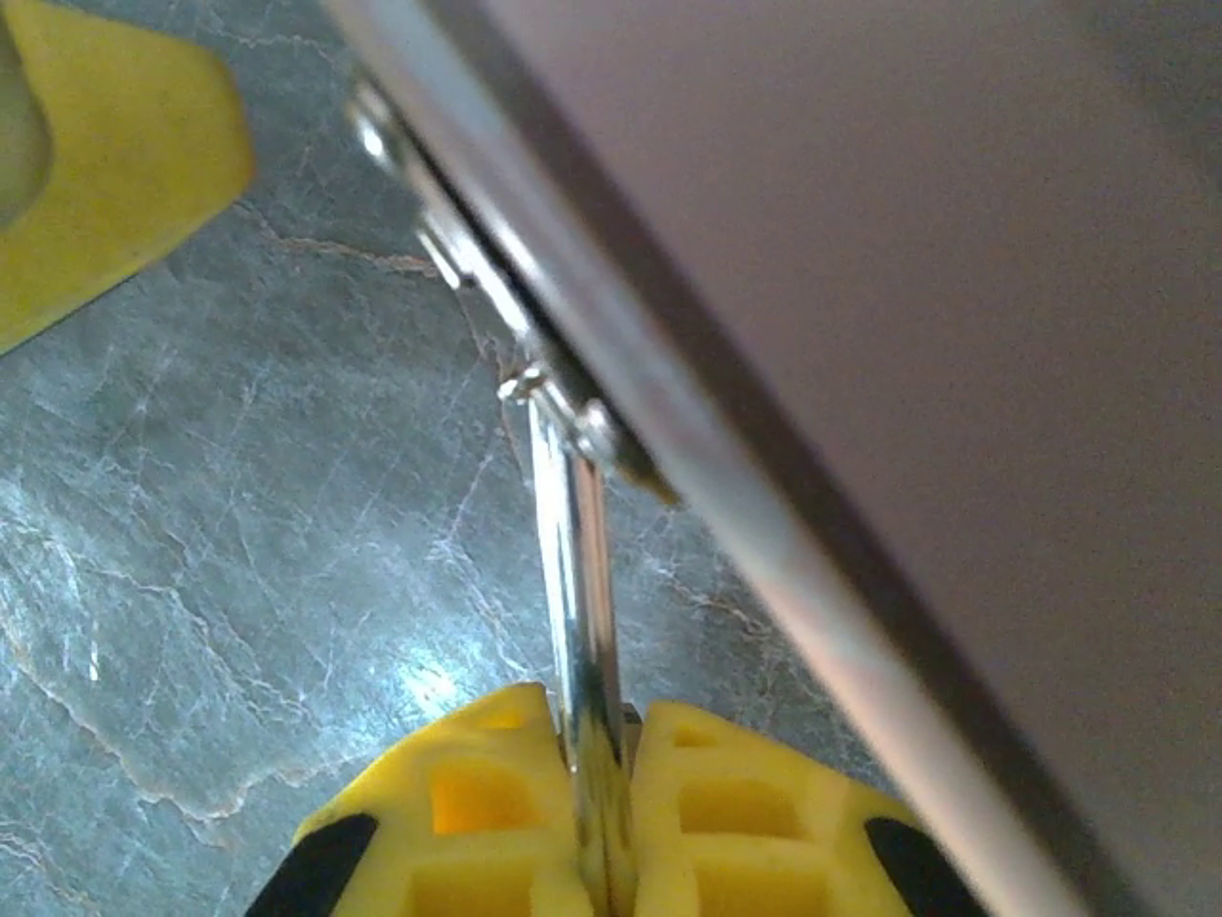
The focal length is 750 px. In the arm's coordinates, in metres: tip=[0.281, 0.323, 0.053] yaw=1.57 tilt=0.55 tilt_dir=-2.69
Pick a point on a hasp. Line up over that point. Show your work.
Hasp: at (552, 394)
Where the gripper would land: (673, 668)
Offset right in the image ≈ 0.004 m
Offset up in the image ≈ 0.038 m
Image right, in the arm's axes = (cos(yaw), sin(yaw)) = (cos(1.57), sin(1.57)) = (0.001, 1.000)
Image up, in the arm's axes = (-sin(yaw), cos(yaw)) = (-1.000, 0.001)
Move = offset right · image right + offset up · image up = 0.004 · (0.001, 1.000) + 0.038 · (-1.000, 0.001) = (-0.038, 0.004) m
New position = tip + move = (0.281, 0.323) + (-0.038, 0.004) = (0.243, 0.327) m
Length of the move = √((-0.038)² + 0.004²) = 0.038 m
Lined up to begin with (within 0.02 m)? 0.038 ≥ 0.02, so no
